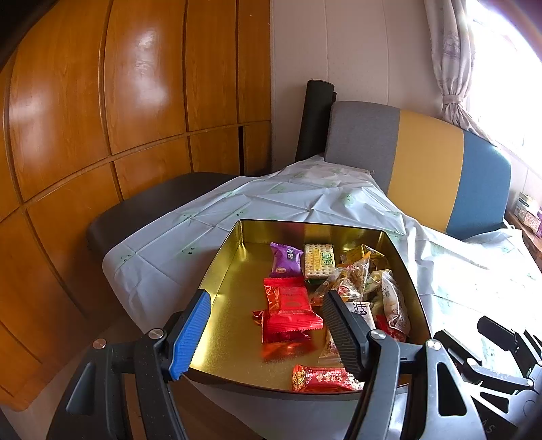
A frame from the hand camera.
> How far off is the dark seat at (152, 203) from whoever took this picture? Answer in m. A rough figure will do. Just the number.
0.58
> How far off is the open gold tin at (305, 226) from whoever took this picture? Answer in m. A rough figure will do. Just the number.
0.36
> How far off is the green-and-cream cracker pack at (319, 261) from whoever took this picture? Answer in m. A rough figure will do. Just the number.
0.32
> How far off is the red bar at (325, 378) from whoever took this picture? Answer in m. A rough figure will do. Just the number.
0.17
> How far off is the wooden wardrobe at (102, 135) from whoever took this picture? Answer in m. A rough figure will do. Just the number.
0.49
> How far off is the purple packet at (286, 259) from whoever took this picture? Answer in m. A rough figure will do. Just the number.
0.31
